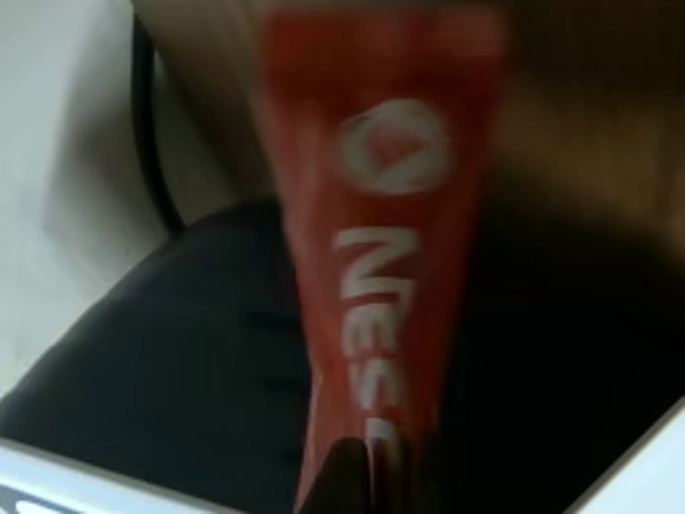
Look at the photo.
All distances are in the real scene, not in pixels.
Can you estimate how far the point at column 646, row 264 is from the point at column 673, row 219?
13 mm

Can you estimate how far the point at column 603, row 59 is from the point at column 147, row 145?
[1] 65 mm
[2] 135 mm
2

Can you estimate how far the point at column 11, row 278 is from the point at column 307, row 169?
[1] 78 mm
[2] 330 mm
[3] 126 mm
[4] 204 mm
3

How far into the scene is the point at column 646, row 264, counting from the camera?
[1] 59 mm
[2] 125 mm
2

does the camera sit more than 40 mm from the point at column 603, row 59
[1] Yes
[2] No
1

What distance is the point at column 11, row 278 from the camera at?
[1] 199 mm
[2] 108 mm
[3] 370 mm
1

